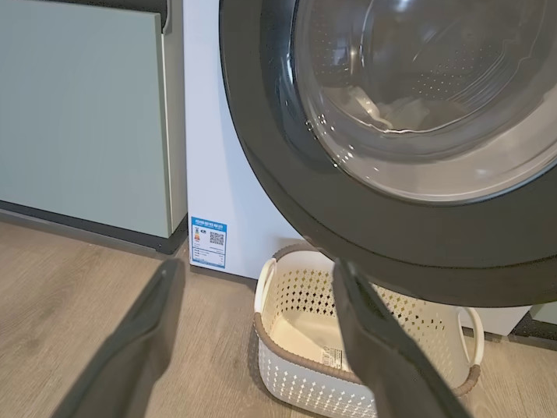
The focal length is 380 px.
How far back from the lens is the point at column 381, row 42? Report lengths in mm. Approximately 477mm.
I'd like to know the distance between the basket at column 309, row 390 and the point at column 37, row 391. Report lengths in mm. Somewhere around 417mm.
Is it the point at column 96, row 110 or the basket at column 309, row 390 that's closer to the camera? The basket at column 309, row 390.
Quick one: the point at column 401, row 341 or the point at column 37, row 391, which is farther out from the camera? The point at column 37, row 391 is farther.
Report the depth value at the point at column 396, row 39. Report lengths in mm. I'd estimate 471mm.
